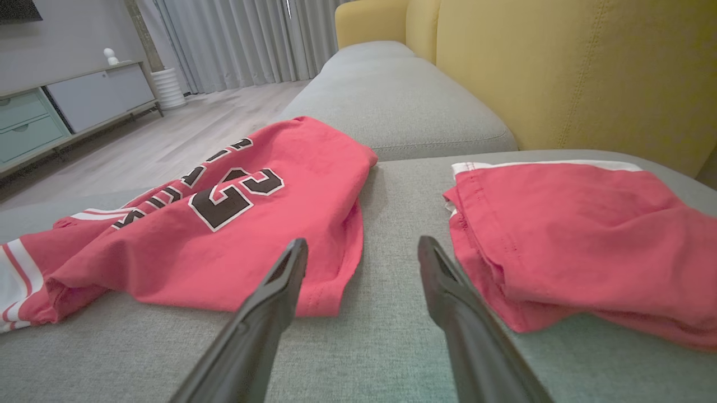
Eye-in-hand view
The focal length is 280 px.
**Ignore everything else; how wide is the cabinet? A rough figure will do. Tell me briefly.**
Best guess: 32 cm.

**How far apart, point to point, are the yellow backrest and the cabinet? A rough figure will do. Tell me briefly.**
It comes to 262 cm.

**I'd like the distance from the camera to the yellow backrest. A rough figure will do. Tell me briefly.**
The yellow backrest sits about 43 cm away.

